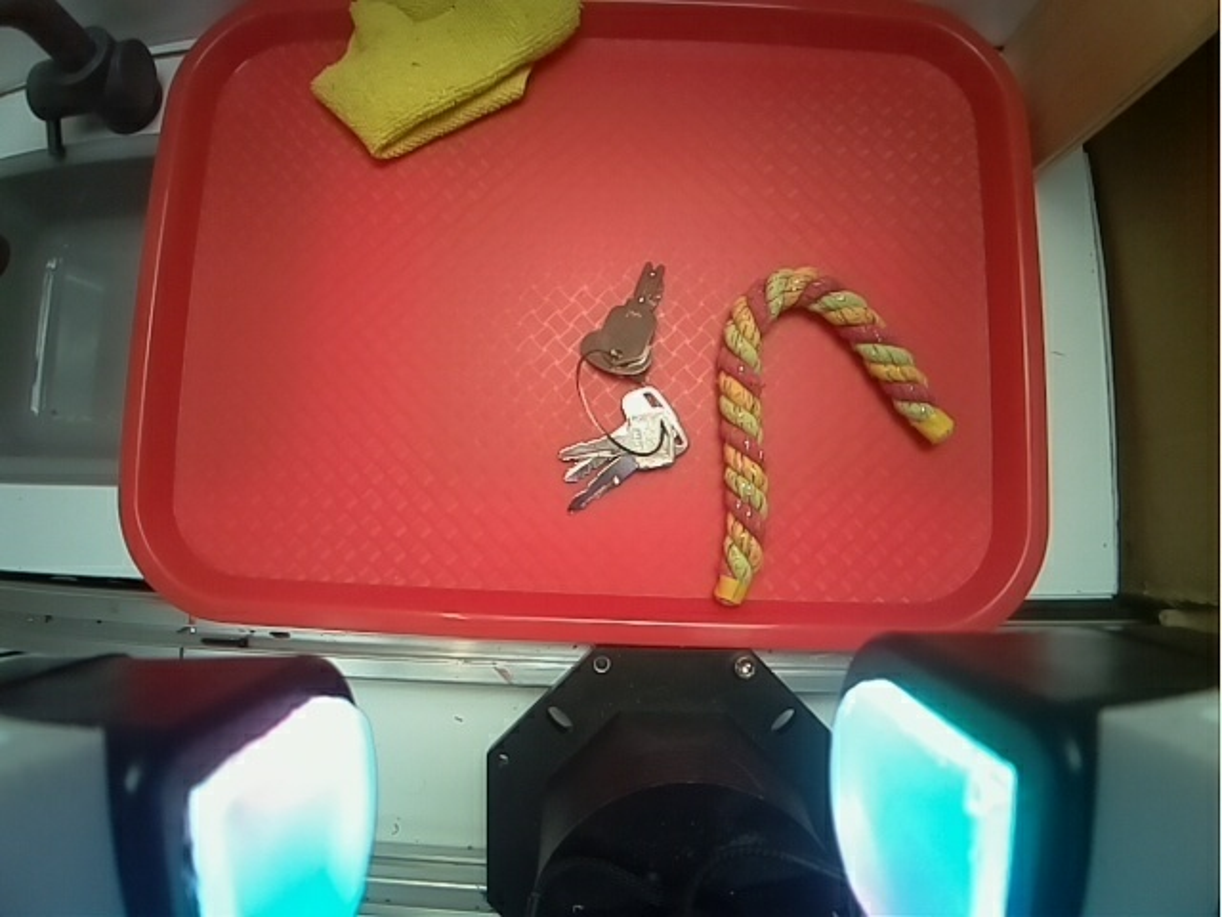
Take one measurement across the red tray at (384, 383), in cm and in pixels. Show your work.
True size ≈ 41.7 cm
Edge pixels: (136, 325), (1039, 325)
Apparent size = 1039 - 136 = 903 px
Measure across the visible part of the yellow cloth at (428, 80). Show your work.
True size ≈ 10.3 cm
Edge pixels: (312, 80), (526, 80)
Apparent size = 526 - 312 = 214 px
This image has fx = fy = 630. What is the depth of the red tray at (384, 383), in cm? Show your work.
Distance = focal length × true size / apparent size = 630 × 41.7 / 903 = 29.1 cm
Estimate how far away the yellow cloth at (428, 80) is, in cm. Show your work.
Distance = focal length × true size / apparent size = 630 × 10.3 / 214 = 30.3 cm
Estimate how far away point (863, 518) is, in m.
0.282
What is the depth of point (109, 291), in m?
0.304
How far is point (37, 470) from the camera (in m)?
0.300
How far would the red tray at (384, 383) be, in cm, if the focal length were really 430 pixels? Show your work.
Distance = focal length × true size / apparent size = 430 × 41.7 / 903 = 19.9 cm
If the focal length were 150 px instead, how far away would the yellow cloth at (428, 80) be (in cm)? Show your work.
Distance = focal length × true size / apparent size = 150 × 10.3 / 214 = 7.2 cm
